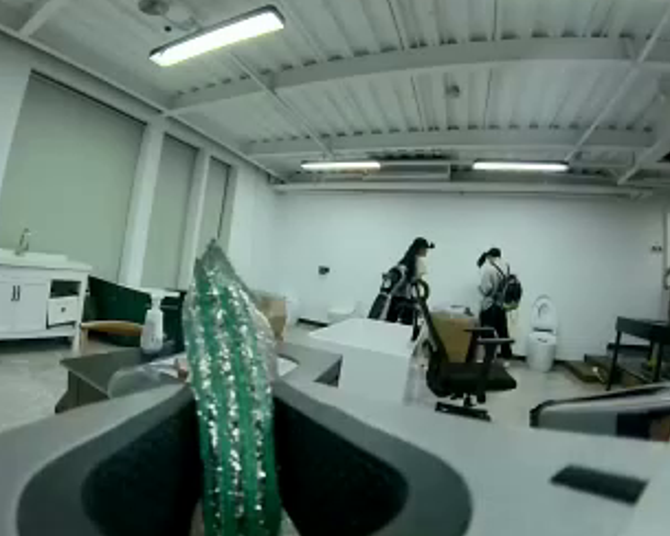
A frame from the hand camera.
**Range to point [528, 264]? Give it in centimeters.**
494.7 centimeters

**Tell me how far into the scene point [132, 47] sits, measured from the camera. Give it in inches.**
87.9 inches

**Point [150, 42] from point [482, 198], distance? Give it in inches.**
193.5 inches

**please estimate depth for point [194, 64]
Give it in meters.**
2.627 meters

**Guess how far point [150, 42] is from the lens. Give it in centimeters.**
220.9 centimeters

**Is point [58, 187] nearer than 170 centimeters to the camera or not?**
no

